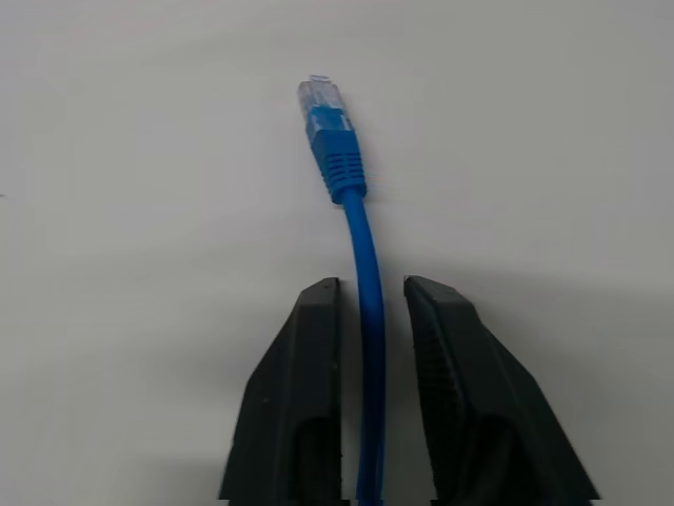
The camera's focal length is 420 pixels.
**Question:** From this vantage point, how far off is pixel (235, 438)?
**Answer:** 6.1 cm

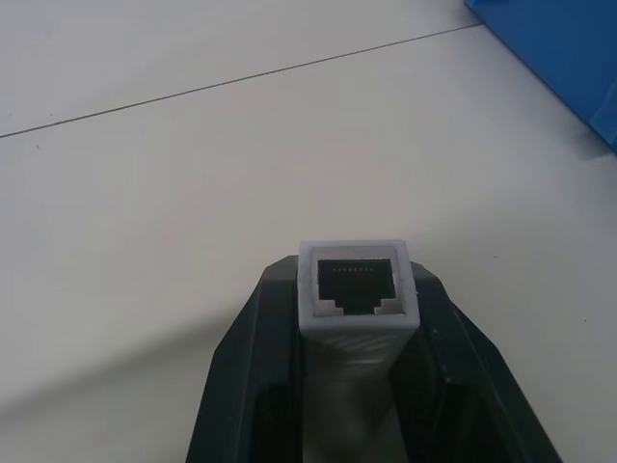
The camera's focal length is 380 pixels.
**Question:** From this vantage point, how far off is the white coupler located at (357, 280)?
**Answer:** 7.0 cm

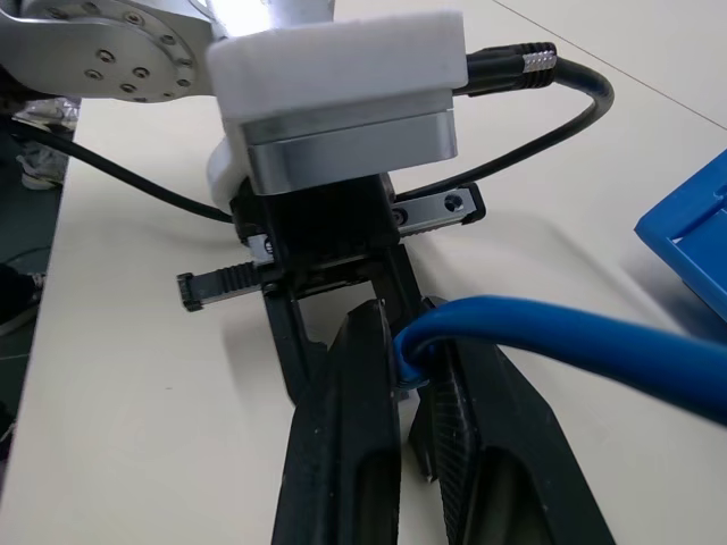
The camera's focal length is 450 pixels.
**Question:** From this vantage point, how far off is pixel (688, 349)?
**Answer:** 4.1 cm

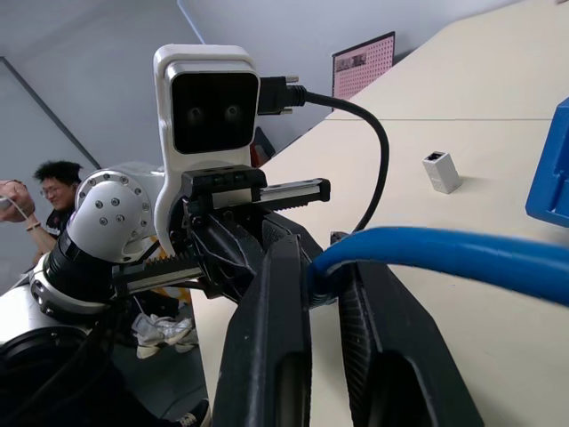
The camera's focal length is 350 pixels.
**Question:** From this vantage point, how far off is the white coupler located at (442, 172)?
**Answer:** 29.7 cm

